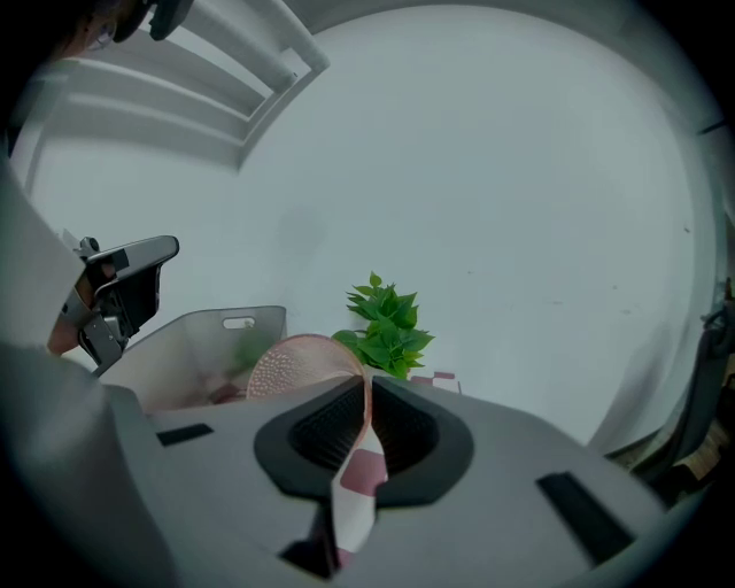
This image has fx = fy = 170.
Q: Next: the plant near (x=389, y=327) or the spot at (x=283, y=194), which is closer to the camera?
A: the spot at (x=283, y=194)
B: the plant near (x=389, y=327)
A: B
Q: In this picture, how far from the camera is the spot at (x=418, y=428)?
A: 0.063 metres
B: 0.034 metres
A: A
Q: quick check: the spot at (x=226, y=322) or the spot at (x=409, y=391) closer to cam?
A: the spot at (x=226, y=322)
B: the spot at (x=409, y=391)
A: B
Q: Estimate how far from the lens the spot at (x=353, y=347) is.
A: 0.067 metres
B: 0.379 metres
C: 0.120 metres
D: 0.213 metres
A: B
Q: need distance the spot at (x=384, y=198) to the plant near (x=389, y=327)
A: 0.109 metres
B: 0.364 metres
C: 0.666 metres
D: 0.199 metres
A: B
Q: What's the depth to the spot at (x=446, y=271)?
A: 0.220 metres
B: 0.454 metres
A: B
